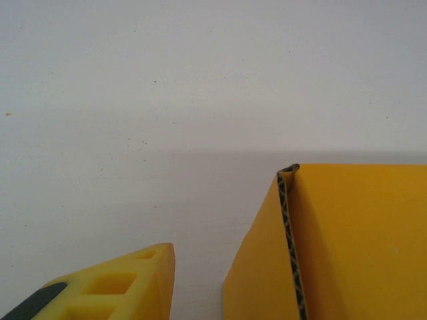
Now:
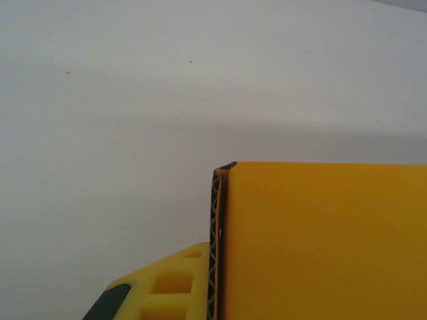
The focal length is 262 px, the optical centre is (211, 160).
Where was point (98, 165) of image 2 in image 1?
[41, 223]
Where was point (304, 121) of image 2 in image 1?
[301, 131]
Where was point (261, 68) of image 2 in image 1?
[241, 77]
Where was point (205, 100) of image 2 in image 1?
[177, 123]
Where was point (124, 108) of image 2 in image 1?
[77, 146]
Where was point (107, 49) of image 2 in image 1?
[59, 81]
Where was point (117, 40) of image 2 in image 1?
[71, 70]
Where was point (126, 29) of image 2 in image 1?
[82, 56]
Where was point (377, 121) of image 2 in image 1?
[390, 118]
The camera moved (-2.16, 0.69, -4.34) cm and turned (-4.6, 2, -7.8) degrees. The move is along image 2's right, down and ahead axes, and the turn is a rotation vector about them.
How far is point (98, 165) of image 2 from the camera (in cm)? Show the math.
Same point in image 1: (41, 223)
Lens distortion: small
Corrected for the turn = (41, 223) rotated by (4.6, -2, 7.8) degrees = (24, 178)
Shift in x = 24 - 98 = -74 px
Pixels from centre = 24 - 211 = -187 px
Depth = (focal length · move right - pixels from centre · move ahead) / shift = (262 · (-2.16) - (-187) · (-4.34)) / (-74) = (-565.92 - 811.58) / (-74) = -1377.5 / (-74) = 18.6 cm
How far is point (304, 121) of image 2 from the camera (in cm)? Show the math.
Same point in image 1: (301, 131)
Lens distortion: small
Corrected for the turn = (301, 131) rotated by (4.6, -2, 7.8) degrees = (296, 122)
Shift in x = 296 - 304 = -8 px, too small to triangulate
Estimated depth ≈ 24.6 cm
